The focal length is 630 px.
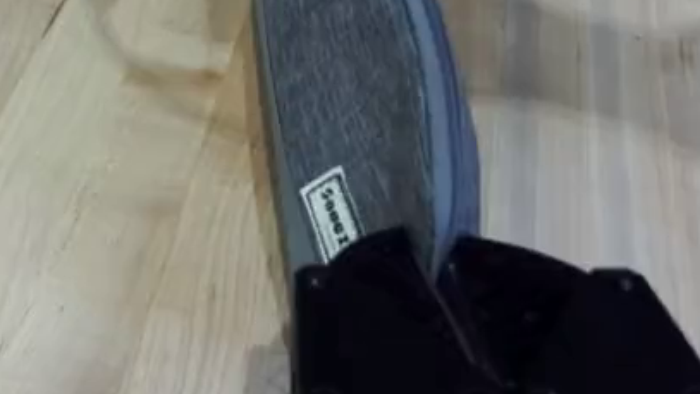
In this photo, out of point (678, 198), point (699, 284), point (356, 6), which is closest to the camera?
point (356, 6)

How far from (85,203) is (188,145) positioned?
0.174 ft

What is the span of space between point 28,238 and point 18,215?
1.1 centimetres

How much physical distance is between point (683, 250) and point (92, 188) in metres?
0.274

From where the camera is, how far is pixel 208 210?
268mm

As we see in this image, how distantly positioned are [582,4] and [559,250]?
167 mm

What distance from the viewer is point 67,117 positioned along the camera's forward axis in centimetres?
27.4

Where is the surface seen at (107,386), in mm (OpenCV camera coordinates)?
(-90, 71, 225)

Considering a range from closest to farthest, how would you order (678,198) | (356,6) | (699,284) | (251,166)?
(356,6) < (251,166) < (699,284) < (678,198)

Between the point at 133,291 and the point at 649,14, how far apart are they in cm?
33.6

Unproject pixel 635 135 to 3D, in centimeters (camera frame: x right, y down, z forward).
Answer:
(14.6, -3.2, 34.3)

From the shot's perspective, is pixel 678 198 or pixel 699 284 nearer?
pixel 699 284

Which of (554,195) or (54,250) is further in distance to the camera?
(554,195)

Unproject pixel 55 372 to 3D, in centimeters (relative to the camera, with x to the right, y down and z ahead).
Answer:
(-10.9, 6.5, 22.3)

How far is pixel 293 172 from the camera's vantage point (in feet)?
0.783

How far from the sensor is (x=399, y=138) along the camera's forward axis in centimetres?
21.0

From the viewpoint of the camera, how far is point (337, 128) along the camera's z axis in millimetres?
228

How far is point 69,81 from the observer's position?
28.3cm

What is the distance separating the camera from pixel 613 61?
1.205ft

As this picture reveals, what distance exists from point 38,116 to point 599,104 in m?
0.283

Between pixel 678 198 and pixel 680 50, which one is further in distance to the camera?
pixel 680 50

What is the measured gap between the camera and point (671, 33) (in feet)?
1.277

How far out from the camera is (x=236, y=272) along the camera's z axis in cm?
25.8
